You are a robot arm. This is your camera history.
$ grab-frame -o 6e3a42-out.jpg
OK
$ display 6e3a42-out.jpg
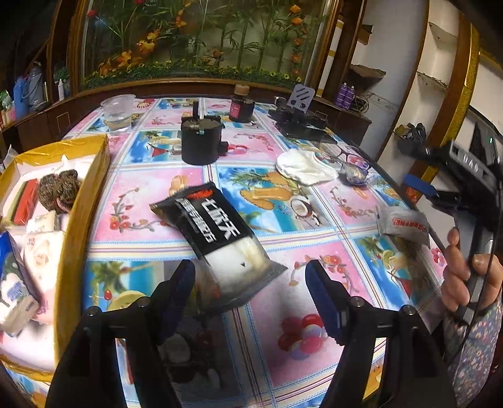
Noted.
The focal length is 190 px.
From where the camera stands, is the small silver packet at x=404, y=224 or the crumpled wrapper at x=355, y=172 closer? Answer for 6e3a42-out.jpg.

The small silver packet

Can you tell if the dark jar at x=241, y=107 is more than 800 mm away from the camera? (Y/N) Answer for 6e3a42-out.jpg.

N

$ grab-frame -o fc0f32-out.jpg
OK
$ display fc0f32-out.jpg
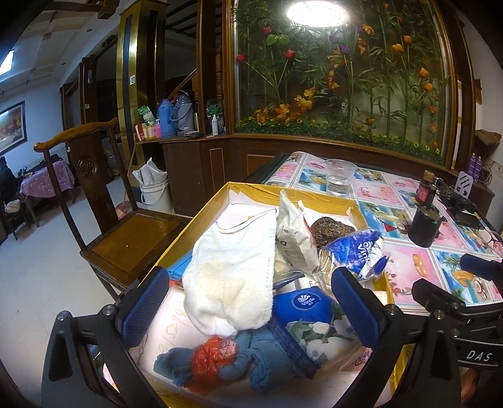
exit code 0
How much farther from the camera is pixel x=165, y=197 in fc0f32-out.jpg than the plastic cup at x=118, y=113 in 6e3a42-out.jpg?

1473 mm

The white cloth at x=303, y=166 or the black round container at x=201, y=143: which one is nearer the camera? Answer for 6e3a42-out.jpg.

The black round container

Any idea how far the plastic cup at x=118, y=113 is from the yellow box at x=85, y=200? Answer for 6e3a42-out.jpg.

246 mm

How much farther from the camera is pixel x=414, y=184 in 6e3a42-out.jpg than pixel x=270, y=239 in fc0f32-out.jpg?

50 mm

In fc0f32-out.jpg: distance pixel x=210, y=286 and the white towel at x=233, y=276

18 mm

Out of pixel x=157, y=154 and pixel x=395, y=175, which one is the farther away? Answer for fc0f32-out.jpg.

Pixel x=157, y=154

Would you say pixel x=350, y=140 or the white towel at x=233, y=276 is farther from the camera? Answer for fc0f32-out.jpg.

Pixel x=350, y=140

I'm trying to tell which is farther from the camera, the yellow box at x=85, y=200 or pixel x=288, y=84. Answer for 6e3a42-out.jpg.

Pixel x=288, y=84

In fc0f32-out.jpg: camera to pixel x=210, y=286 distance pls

126 mm

